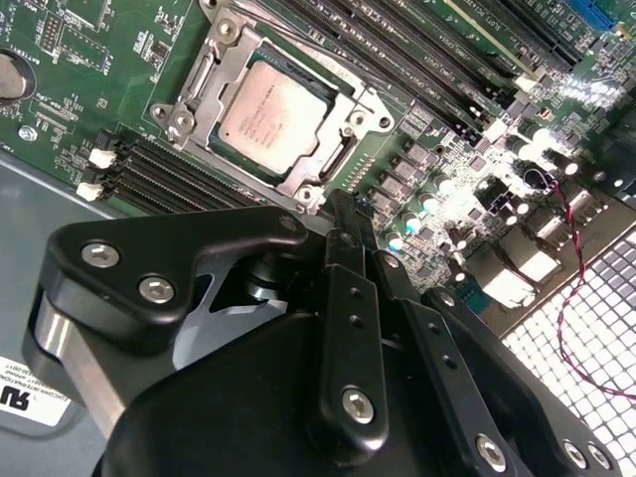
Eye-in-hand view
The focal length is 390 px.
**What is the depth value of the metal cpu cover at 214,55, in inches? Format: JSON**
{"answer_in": 6.9}

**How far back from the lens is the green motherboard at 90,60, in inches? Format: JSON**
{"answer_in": 7.1}

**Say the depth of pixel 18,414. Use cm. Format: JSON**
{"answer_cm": 12.3}

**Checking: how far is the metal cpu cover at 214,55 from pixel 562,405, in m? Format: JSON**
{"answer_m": 0.179}

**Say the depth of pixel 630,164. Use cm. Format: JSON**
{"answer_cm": 19.1}

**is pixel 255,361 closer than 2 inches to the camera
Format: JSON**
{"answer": false}

